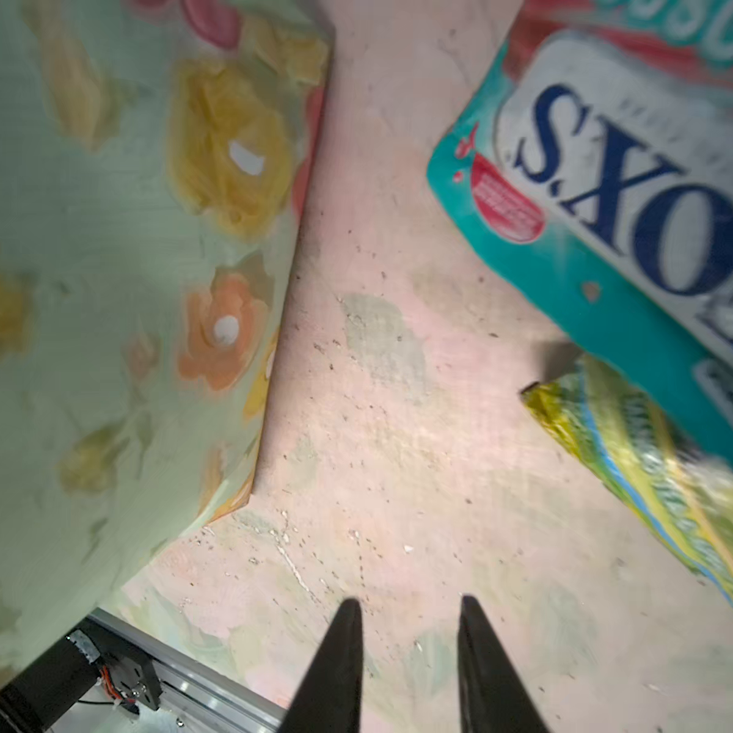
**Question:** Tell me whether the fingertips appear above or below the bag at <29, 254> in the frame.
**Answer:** below

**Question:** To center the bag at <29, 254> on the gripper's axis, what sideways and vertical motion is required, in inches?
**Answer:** 3.0 left; 2.8 up

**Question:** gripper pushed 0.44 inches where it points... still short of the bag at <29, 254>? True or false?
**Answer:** true

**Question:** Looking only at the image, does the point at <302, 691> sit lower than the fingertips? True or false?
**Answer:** true

